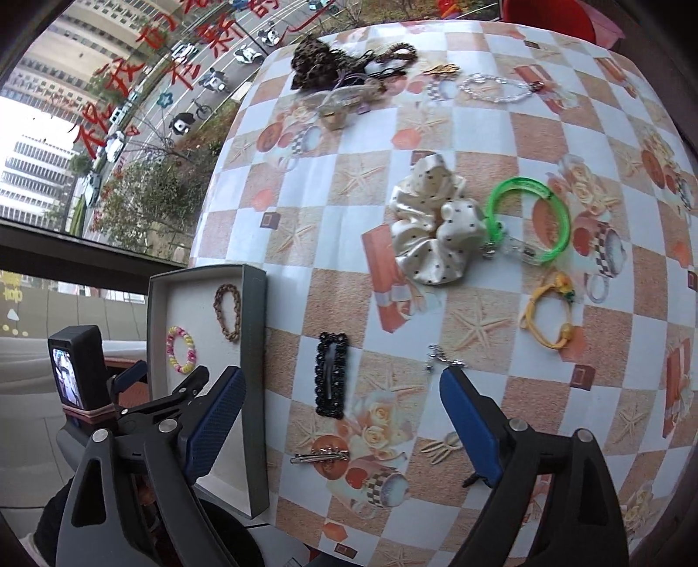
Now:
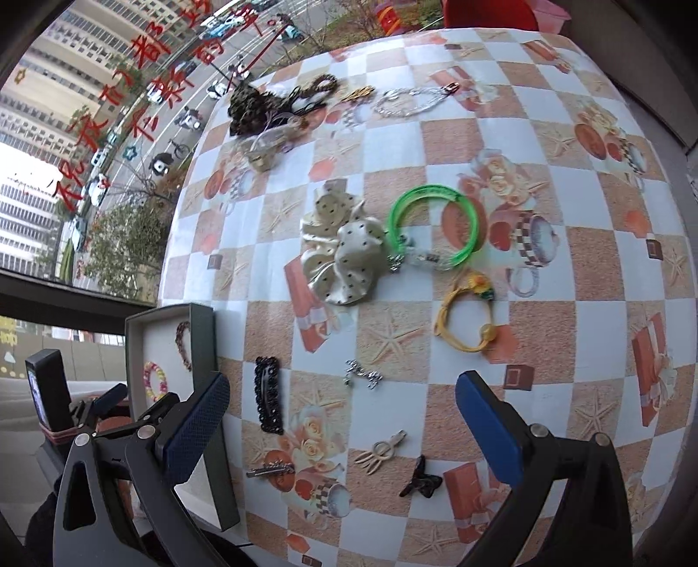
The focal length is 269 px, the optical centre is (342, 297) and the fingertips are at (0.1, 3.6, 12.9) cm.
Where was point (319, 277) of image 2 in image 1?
[412, 252]
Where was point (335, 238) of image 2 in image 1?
[432, 213]
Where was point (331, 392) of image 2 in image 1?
[408, 377]
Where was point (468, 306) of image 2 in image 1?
[551, 304]
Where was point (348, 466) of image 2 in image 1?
[412, 455]
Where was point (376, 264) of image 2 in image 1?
[472, 248]
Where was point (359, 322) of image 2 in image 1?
[447, 305]
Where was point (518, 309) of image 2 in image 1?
[590, 313]
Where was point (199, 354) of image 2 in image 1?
[248, 322]
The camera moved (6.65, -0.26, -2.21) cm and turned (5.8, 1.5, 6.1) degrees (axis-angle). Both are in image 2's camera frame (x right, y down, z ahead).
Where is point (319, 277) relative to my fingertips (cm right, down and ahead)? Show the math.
Match in image 1: (412, 252)
Lens distortion: small
Without the rotation = (412, 252) rotated by (-5.8, -1.5, -6.1) degrees = (400, 273)
Disparity in x = 400 - 319 = 81 px
Pixels from centre = 400 - 342 = 58 px
Depth = (focal length · move right - pixels from centre · move ahead) / disparity = (269 · 6.65 - 58 · (-2.21)) / 81 = (1788.85 - (-128.18)) / 81 = 1917.03 / 81 = 23.7 cm
Right of the camera = (x - centre x) · depth / focal length = (319 - 342) · 23.7 / 269 = -2.0 cm
Down from the camera = (y - centre y) · depth / focal length = (277 - 297) · 23.7 / 269 = -1.8 cm
Offset = (right, down, depth) - fingertips = (-2.0, -1.8, 23.7) - (0.1, 3.6, 12.9) = (-2.1, -5.4, 10.8) cm
Is that point where the fingertips would close? no
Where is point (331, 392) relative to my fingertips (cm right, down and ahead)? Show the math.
Match in image 1: (408, 377)
Lens distortion: small
Without the rotation = (408, 377) rotated by (-5.8, -1.5, -6.1) degrees = (413, 400)
Disparity in x = 413 - 331 = 82 px
Pixels from centre = 413 - 342 = 71 px
Depth = (focal length · move right - pixels from centre · move ahead) / disparity = (269 · 6.65 - 71 · (-2.21)) / 82 = (1788.85 - (-156.91)) / 82 = 1945.76 / 82 = 23.7 cm
Right of the camera ≈ -1.0 cm
Down from the camera ≈ 8.8 cm
Offset = (right, down, depth) - fingertips = (-1.0, 8.8, 23.7) - (0.1, 3.6, 12.9) = (-1.1, 5.2, 10.8) cm
Is that point where the fingertips would close? no
